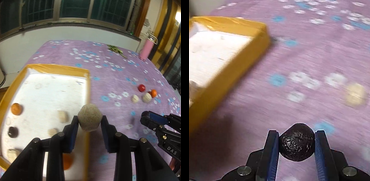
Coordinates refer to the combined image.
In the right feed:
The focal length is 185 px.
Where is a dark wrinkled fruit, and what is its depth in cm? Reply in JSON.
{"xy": [297, 141], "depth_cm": 10.9}
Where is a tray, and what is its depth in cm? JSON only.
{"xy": [236, 64], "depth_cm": 24.9}
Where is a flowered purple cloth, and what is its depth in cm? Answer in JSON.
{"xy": [356, 38], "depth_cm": 29.5}
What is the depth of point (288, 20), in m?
0.37
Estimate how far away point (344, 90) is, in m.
0.23
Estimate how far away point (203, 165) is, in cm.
18.1
